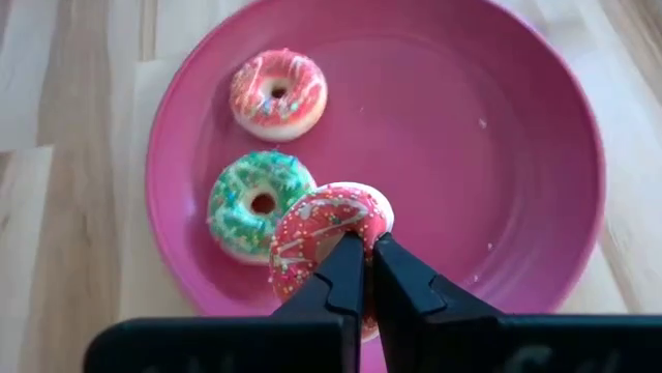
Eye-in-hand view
**Question:** I'd like the distance from the camera to the spot at 536,244. I need it in mm.
**Answer:** 139

**Question:** Need depth of the spot at 278,163 from the camera. I need it in mm.
**Answer:** 154

**Question:** Report the depth value at the spot at 263,27. I need it in mm.
**Answer:** 181

**Question:** What's the camera's distance to the spot at 30,111? I need it in mm.
**Answer:** 197

**Question:** How much distance separates the camera from the spot at 23,355? I need it in mm.
**Answer:** 150

